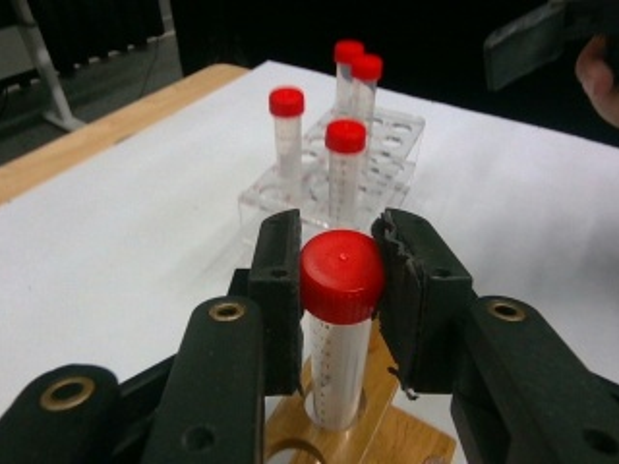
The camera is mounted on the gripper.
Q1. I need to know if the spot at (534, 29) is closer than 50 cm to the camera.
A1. Yep

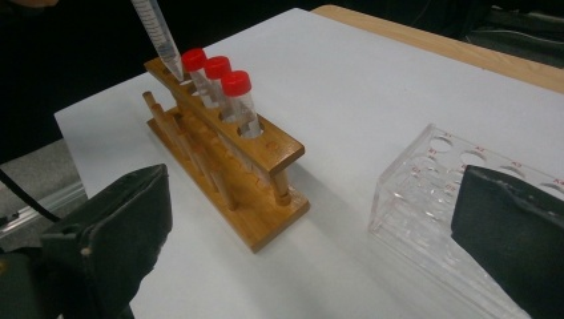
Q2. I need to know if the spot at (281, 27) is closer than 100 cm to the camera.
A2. Yep

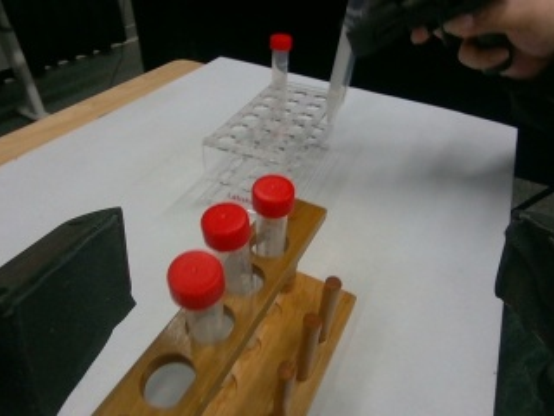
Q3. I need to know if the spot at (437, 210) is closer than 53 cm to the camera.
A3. Yep

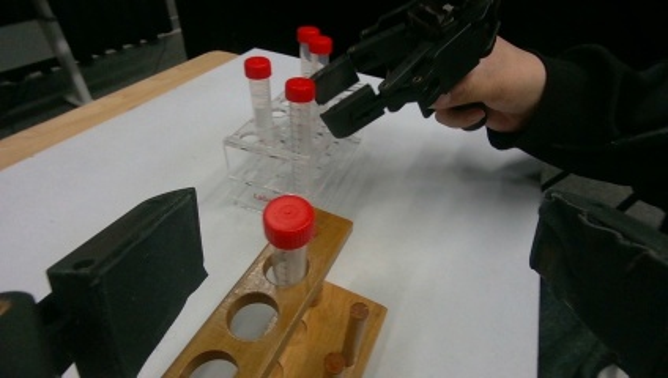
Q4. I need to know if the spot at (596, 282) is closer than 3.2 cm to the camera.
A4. Nope

